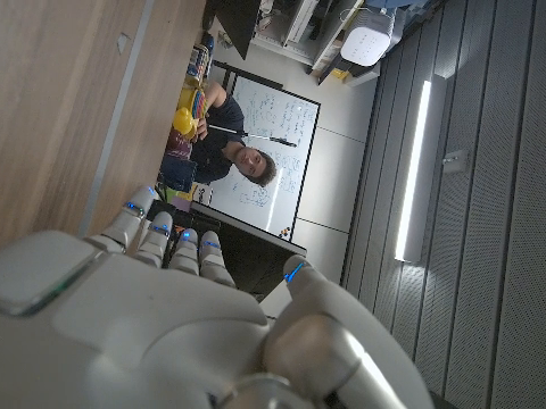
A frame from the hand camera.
Depth-wise, of the spot at column 451, row 101 and the spot at column 323, row 209, the nearer is the spot at column 451, row 101.
From the spot at column 422, row 199 to the spot at column 263, row 123 it is 1.28 m.
As for the spot at column 422, row 199 and the spot at column 282, row 227, the farther away is the spot at column 282, row 227.
The spot at column 263, row 123 is at a depth of 2.18 m.
Taking depth into account, the spot at column 451, row 101 and the spot at column 305, row 100 are 1.01 m apart.
The spot at column 380, row 163 sits 2.46 m from the camera.
The distance from the camera to the spot at column 305, row 100 comes out to 2.31 m.
From the spot at column 380, row 163 to the spot at column 323, row 209 it is 0.62 m.
